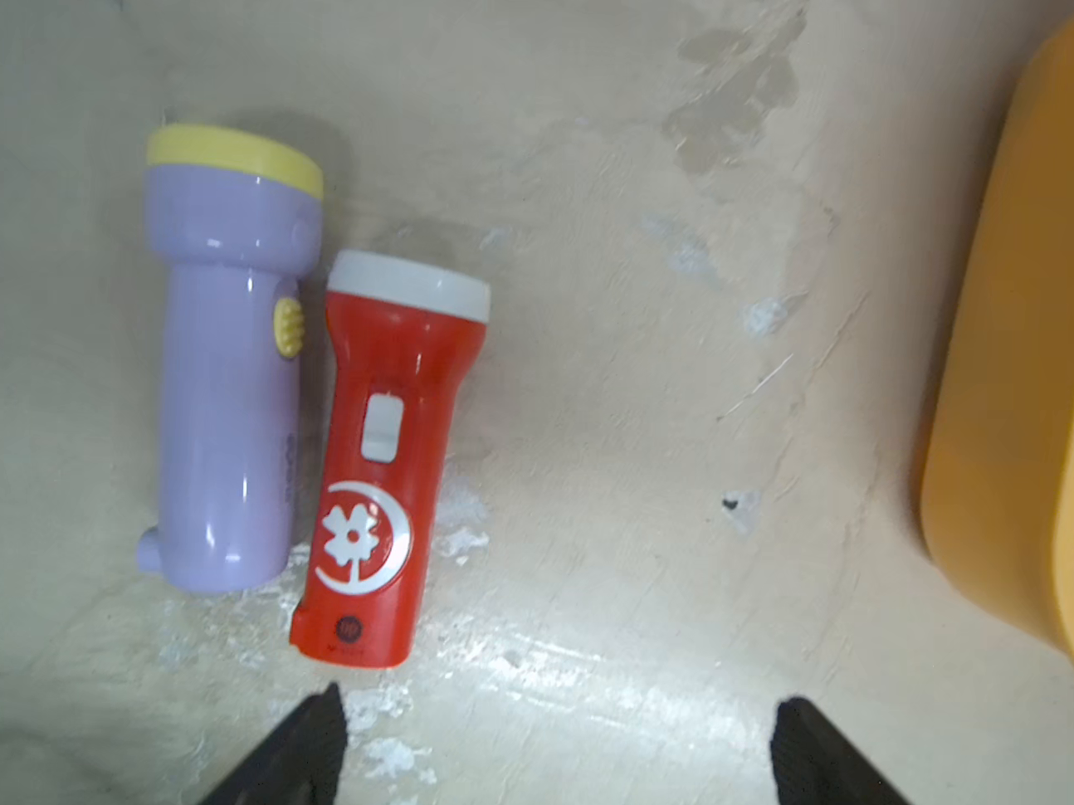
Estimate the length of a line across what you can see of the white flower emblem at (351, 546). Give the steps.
True size ≈ 1.9 cm
Opposite edges: (349, 515), (354, 582)
Apparent size = √((354 - 349)² + (582 - 515)²) = 67 px
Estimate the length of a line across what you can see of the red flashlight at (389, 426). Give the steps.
True size ≈ 11.2 cm
Opposite edges: (355, 666), (413, 262)
Apparent size = √((413 - 355)² + (666 - 262)²) = 408 px
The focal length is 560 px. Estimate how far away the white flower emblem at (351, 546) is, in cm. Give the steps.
Depth = focal length · true size / apparent size = 560 · 1.9 / 67 = 15.9 cm
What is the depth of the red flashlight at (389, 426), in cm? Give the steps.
Depth = focal length · true size / apparent size = 560 · 11.2 / 408 = 15.4 cm
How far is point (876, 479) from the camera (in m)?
0.224
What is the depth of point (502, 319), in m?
0.201
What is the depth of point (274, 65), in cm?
18.9
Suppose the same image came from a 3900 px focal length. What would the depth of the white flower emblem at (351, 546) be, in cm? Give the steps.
Depth = focal length · true size / apparent size = 3900 · 1.9 / 67 = 110.6 cm
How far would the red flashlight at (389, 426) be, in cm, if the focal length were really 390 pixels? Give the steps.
Depth = focal length · true size / apparent size = 390 · 11.2 / 408 = 10.7 cm
